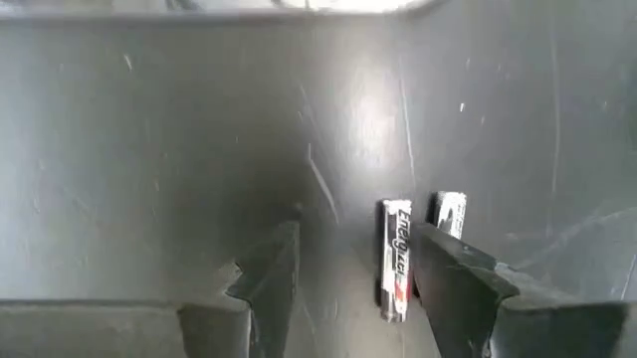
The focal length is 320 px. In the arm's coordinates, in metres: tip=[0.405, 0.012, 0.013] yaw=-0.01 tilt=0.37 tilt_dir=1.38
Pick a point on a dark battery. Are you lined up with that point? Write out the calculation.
Dark battery: at (396, 261)
Going straight down, the gripper lands at: (351, 234)
Offset right in the image ~ 0.015 m
Offset up in the image ~ -0.008 m
Image right, in the arm's axes = (cos(yaw), sin(yaw)) = (cos(-0.01), sin(-0.01)) = (1.000, -0.010)
Image up, in the arm's axes = (-sin(yaw), cos(yaw)) = (0.010, 1.000)
Move = offset right * image right + offset up * image up = 0.015 * (1.000, -0.010) + (-0.008) * (0.010, 1.000) = (0.015, -0.008) m
New position = tip + move = (0.405, 0.012) + (0.015, -0.008) = (0.420, 0.004) m
Length of the move = sqrt(0.015**2 + (-0.008)**2) = 0.017 m
Lined up (within 0.02 m)? 0.017 < 0.02, so yes
